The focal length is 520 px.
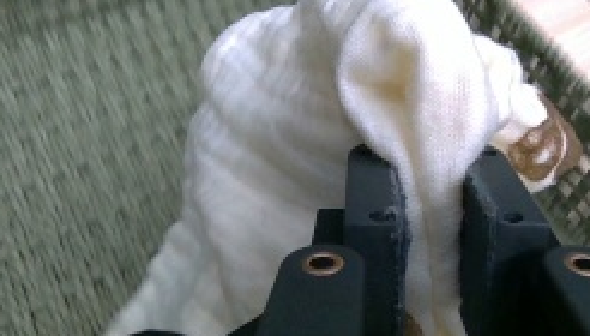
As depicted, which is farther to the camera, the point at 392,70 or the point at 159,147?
the point at 159,147

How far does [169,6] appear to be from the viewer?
285 millimetres

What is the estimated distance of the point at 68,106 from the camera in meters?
0.252

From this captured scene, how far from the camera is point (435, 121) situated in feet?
0.297

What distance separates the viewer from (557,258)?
6.9 cm

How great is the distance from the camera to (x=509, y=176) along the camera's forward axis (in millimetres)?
87

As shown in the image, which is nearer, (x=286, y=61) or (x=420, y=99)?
(x=420, y=99)

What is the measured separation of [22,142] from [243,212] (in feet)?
0.482

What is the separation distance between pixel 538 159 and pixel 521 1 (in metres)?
0.231

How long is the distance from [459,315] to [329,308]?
0.040 m

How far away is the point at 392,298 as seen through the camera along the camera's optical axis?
8.0 centimetres

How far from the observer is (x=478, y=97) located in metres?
0.091

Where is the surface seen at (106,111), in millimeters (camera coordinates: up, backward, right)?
(26, -251, -84)

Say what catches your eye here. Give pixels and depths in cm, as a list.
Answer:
- green woven basket (13,174): 23.5 cm

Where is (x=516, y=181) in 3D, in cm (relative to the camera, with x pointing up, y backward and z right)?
(-0.2, -8.5, 3.8)

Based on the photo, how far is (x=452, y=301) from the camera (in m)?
0.093

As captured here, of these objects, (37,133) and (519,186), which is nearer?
(519,186)

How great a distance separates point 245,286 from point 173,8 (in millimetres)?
199
